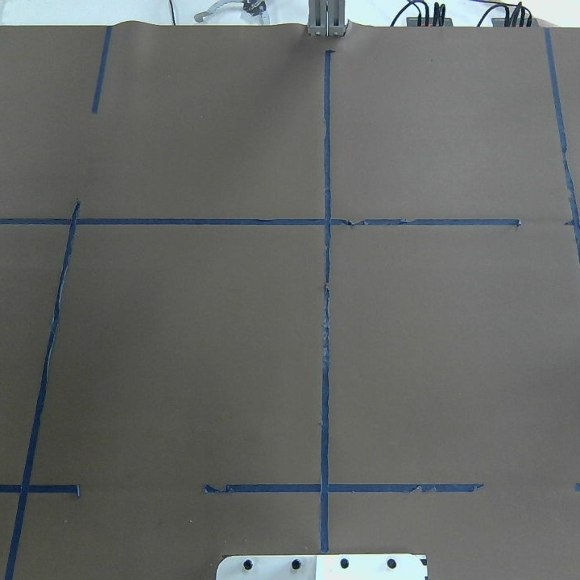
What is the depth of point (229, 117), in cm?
97.1
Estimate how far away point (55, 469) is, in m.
0.761
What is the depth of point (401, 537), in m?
0.735
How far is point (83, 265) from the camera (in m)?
0.865
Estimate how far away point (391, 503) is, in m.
0.750
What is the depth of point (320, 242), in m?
0.887
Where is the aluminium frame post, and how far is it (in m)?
(326, 17), 0.991 m
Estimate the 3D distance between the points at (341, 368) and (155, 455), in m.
0.280
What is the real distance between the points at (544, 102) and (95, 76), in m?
0.787
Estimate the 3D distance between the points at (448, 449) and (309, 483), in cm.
19.5
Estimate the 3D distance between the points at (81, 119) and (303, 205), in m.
0.418
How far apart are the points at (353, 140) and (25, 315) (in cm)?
57.9
